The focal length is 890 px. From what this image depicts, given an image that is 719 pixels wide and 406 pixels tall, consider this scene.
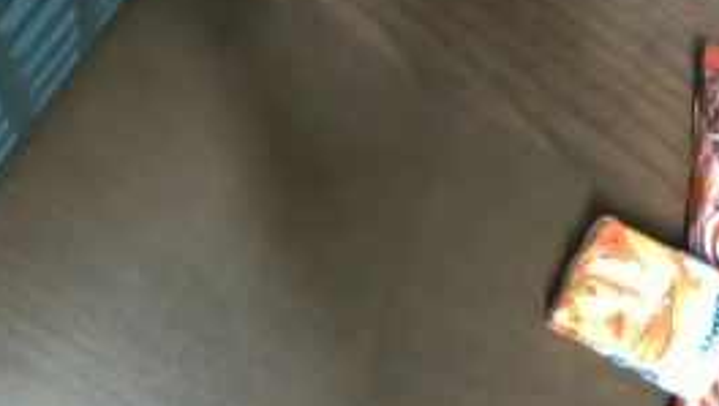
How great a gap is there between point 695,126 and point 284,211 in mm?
200

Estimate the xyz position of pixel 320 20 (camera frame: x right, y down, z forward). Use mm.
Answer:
(-16, -78, 391)

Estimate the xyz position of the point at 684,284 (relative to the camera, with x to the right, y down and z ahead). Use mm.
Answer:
(138, 34, 363)

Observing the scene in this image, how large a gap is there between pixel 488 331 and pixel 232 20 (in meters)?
0.17

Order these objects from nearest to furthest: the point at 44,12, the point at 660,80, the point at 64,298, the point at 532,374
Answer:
1. the point at 44,12
2. the point at 64,298
3. the point at 532,374
4. the point at 660,80

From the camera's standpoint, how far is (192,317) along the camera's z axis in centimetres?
35.8

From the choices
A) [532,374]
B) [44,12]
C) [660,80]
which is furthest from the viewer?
[660,80]

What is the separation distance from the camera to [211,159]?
37.1cm

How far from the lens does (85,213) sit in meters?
0.36

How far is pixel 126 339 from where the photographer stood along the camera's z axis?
13.87 inches

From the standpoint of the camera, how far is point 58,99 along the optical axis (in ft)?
1.20

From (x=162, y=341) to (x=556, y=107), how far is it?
0.20 meters

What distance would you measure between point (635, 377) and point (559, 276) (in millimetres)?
58

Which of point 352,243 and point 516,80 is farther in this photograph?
point 516,80

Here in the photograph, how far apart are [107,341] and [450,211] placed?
0.15 metres

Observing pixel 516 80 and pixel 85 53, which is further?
pixel 516 80

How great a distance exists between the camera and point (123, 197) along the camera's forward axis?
362 mm

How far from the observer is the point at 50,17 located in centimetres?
28.6

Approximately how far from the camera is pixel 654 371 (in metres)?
0.36

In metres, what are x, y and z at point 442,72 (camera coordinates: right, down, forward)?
(0.038, -0.057, 0.397)

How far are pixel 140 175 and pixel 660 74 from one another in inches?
9.54

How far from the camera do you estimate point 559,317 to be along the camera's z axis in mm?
362
